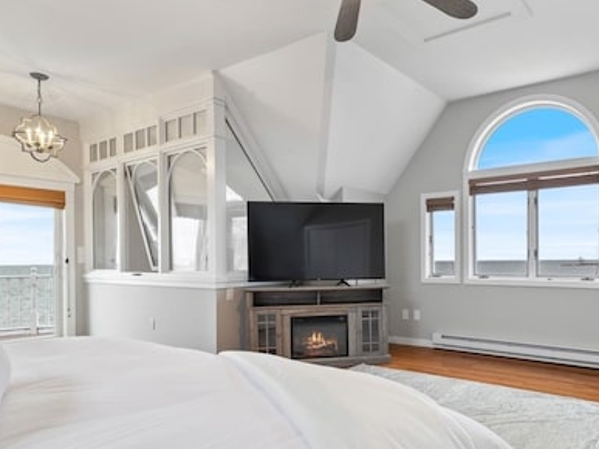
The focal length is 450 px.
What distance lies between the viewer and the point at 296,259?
4791 millimetres

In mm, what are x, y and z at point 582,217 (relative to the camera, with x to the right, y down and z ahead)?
(2807, -75, 4104)

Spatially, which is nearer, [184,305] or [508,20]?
[508,20]

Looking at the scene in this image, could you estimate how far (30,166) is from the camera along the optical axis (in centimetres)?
585

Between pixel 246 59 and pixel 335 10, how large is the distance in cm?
114

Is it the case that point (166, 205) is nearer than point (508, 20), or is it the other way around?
point (508, 20)

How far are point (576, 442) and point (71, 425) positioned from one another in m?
2.55

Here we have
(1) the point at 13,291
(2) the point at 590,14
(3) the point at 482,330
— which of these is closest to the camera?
(2) the point at 590,14

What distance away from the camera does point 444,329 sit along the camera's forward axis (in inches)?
197

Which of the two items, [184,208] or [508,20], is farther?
[184,208]

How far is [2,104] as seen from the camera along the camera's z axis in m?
5.72

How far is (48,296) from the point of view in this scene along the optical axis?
19.9 feet

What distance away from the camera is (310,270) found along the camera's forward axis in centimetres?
477

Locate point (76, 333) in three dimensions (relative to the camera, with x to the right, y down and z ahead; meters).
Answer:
(-2.68, 1.37, 6.04)

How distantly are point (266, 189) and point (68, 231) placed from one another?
8.84 feet

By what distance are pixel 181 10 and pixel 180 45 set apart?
0.60 m

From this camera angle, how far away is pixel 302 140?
15.6ft

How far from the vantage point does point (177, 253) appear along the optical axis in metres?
5.20

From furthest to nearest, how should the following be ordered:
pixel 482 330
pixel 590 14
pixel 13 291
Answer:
1. pixel 13 291
2. pixel 482 330
3. pixel 590 14

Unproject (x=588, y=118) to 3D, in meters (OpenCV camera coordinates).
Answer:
(2.81, -1.04, 4.06)

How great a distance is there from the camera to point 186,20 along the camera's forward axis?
372cm

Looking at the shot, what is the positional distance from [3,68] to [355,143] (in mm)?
3324

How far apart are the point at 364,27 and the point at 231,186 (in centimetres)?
210
